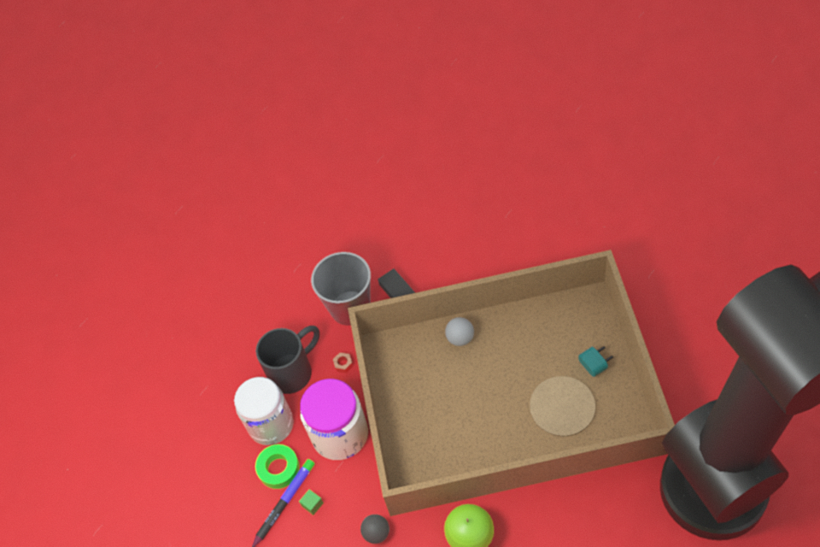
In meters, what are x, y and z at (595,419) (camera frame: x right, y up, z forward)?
(0.265, -0.208, 1.490)

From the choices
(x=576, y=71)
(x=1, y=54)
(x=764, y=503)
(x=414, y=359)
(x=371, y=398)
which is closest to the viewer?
(x=764, y=503)

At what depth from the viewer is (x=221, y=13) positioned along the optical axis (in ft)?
6.650

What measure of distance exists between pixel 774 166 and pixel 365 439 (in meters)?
0.798

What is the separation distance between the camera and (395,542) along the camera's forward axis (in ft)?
4.684

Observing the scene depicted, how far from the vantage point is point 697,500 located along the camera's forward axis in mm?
1372

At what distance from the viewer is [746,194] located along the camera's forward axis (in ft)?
5.482

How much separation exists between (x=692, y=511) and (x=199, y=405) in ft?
2.379

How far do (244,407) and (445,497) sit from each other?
1.000ft

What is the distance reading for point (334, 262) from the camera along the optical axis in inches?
62.74

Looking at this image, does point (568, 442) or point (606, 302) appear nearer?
point (568, 442)

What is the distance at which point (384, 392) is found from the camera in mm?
1548

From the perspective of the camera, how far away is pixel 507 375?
154.1cm

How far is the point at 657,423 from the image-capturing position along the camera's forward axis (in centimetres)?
145.9

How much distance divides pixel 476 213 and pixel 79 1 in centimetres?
96.7

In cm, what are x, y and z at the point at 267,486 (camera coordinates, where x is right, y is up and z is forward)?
(-20.3, -30.4, 149.1)

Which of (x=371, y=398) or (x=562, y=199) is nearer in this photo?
(x=371, y=398)
